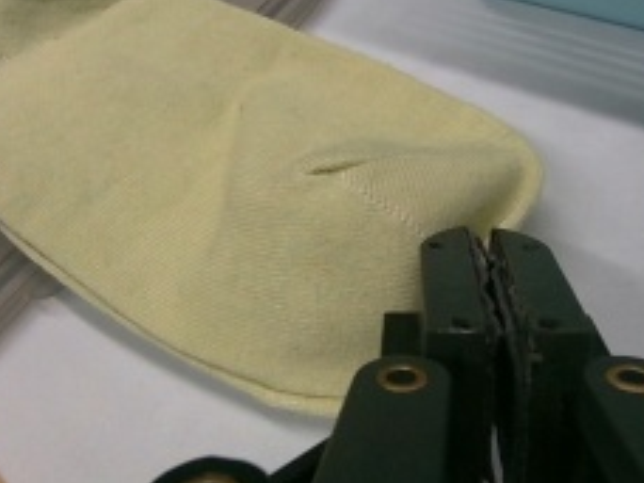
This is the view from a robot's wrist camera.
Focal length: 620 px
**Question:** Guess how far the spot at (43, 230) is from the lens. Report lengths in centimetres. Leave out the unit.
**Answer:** 14.0

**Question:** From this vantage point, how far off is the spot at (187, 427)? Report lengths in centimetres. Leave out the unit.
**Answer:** 12.2

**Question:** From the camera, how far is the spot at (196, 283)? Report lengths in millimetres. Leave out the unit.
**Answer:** 118

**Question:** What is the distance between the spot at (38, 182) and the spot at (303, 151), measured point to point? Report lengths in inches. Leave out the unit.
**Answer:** 2.5

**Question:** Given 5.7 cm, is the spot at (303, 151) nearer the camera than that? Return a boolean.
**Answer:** false

